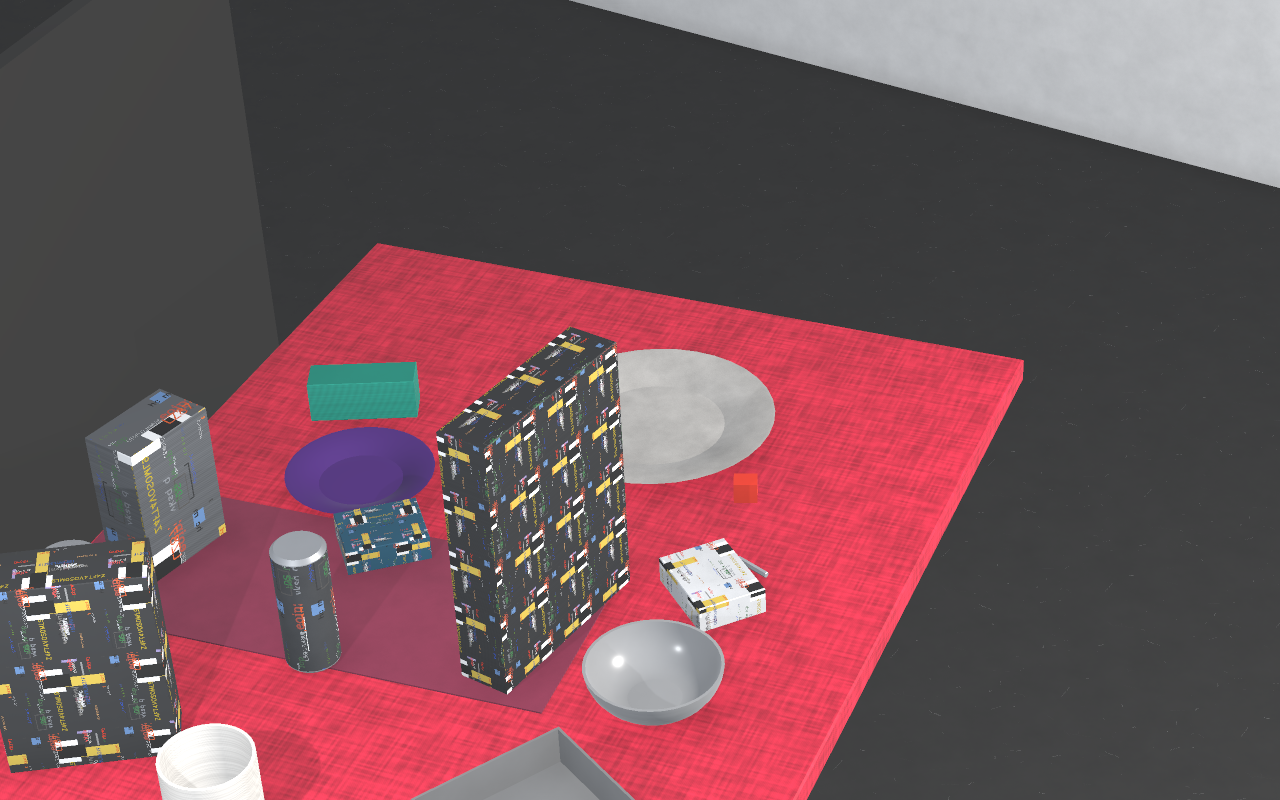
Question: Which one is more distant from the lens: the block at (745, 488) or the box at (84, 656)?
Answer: The block.

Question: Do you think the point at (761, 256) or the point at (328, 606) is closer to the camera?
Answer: The point at (328, 606).

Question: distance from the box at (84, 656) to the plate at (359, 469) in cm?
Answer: 49 cm.

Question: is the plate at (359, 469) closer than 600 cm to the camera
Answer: Yep.

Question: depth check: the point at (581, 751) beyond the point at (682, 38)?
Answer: Nope.

